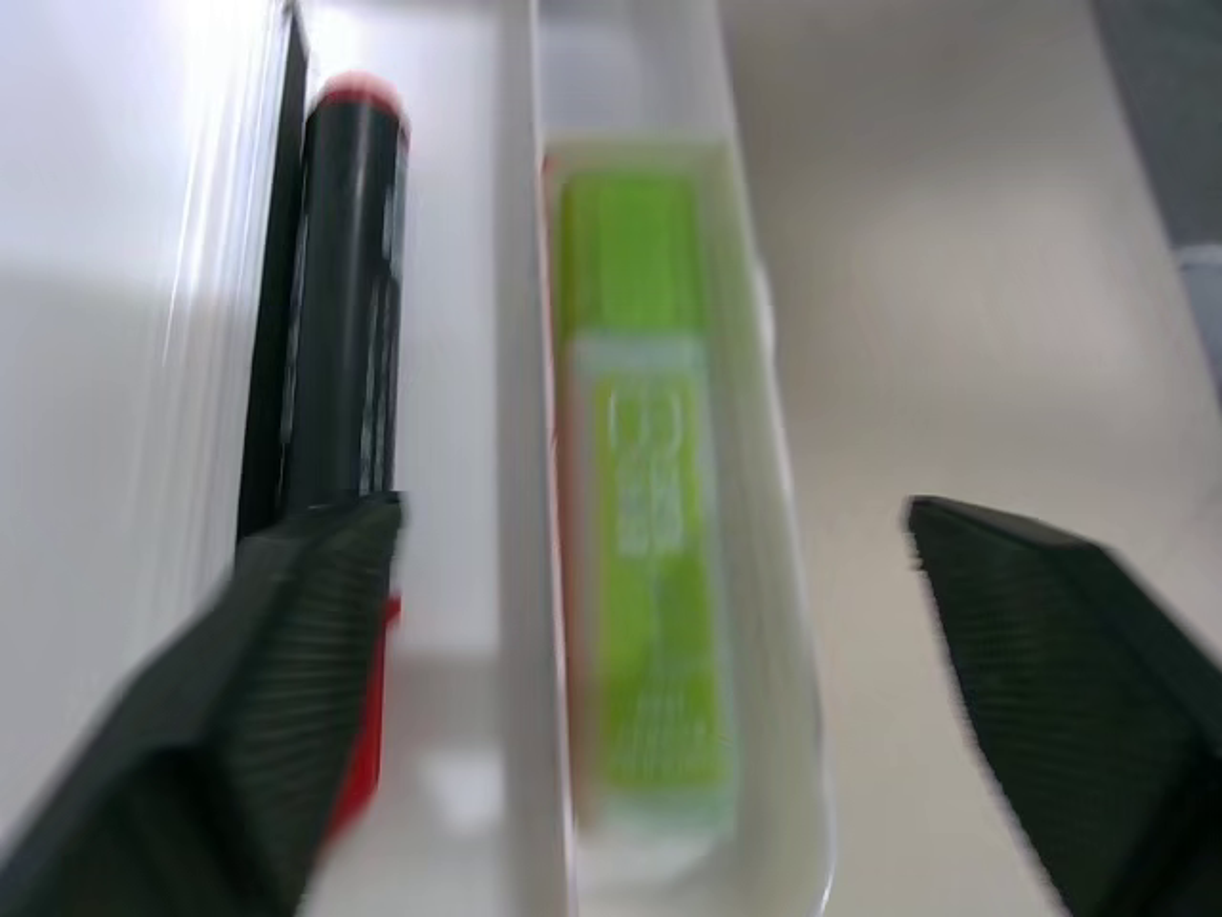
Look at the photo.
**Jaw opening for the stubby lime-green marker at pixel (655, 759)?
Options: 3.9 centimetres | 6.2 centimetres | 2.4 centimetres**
2.4 centimetres

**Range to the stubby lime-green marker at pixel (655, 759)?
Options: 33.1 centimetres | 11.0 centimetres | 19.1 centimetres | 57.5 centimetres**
11.0 centimetres

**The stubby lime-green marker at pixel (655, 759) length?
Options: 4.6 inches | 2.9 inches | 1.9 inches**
4.6 inches

